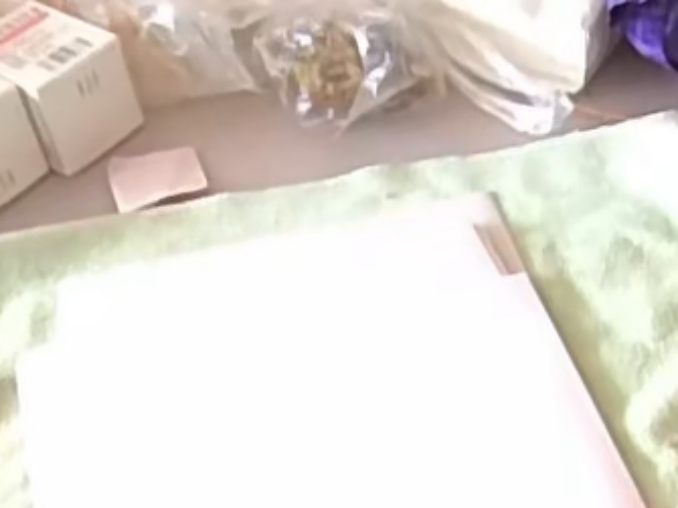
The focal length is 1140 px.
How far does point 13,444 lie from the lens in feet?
1.413

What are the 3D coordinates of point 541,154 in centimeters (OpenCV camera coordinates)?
(9.3, -4.5, 51.7)

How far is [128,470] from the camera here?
41.7 centimetres

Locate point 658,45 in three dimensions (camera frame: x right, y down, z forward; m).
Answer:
(0.148, -0.097, 0.520)

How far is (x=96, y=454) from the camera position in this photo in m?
0.421

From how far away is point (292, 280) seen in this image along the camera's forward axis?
0.482 meters

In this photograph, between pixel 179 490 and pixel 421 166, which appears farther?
pixel 421 166

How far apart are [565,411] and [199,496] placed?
5.29 inches

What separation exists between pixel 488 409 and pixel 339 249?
0.107 meters

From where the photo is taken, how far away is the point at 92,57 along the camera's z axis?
54.1 cm

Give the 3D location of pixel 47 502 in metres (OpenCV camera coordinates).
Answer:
(-0.101, 0.087, 0.407)

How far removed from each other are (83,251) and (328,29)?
0.151 meters

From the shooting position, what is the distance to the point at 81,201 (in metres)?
0.543

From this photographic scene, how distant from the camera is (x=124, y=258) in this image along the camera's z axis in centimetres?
50.5

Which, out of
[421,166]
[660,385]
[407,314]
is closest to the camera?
[660,385]

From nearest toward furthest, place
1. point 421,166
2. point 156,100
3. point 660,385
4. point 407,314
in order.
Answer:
1. point 660,385
2. point 407,314
3. point 421,166
4. point 156,100

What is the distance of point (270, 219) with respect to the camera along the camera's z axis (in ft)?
1.676

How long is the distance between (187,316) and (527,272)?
0.459 ft

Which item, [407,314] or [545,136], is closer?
[407,314]

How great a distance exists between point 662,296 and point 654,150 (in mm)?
88

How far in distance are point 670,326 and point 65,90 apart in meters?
0.292

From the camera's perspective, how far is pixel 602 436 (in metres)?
0.396

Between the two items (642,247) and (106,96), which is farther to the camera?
(106,96)
